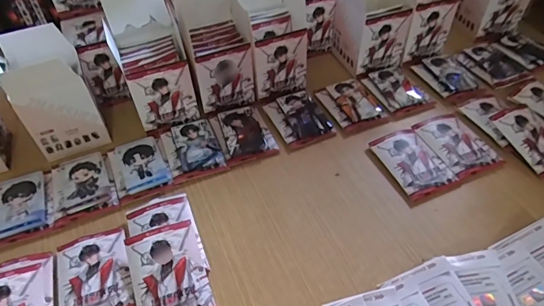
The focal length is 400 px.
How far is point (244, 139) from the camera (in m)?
0.548
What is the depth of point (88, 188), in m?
0.491
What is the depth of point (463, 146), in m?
0.530
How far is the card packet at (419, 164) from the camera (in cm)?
51.2
